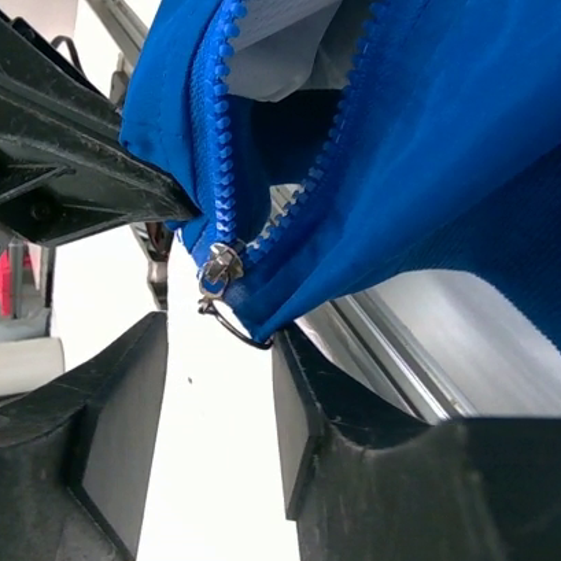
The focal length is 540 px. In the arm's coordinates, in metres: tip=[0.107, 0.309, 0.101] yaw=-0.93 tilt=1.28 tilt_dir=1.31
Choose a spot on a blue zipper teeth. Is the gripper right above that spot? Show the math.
Blue zipper teeth: at (227, 139)
Spot straight below the gripper: (442, 310)
Gap right in the picture ≈ 0.025 m (measured parallel to the ground, though from here the point appears left of the landing spot)
Gap up in the picture ≈ 0.046 m
Picture right, in the arm's axes = (cos(yaw), sin(yaw)) = (cos(-0.93), sin(-0.93)) = (0.598, -0.802)
Picture up, in the arm's axes = (-sin(yaw), cos(yaw)) = (0.802, 0.598)
Move = gap right × picture right + gap up × picture up = 0.025 × (0.598, -0.802) + 0.046 × (0.802, 0.598) = (0.052, 0.007) m
Target = tip + move = (0.107, 0.309) + (0.052, 0.007) = (0.159, 0.316) m
Distance to move = √(0.052² + 0.007²) = 0.052 m
Lined up (within 0.02 m)? 0.052 ≥ 0.02, so no
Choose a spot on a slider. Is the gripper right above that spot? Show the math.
Slider: at (221, 264)
Spot straight below the gripper: (442, 310)
Gap right in the picture ≈ 0.018 m (measured parallel to the ground, though from here the point appears left of the landing spot)
Gap up in the picture ≈ 0.018 m
Picture right, in the arm's axes = (cos(yaw), sin(yaw)) = (cos(-0.93), sin(-0.93)) = (0.598, -0.802)
Picture up, in the arm's axes = (-sin(yaw), cos(yaw)) = (0.802, 0.598)
Move = gap right × picture right + gap up × picture up = 0.018 × (0.598, -0.802) + 0.018 × (0.802, 0.598) = (0.025, -0.004) m
Target = tip + move = (0.107, 0.309) + (0.025, -0.004) = (0.132, 0.305) m
Distance to move = √(0.025² + (-0.004)²) = 0.025 m
Lined up (within 0.02 m)? 0.025 ≥ 0.02, so no
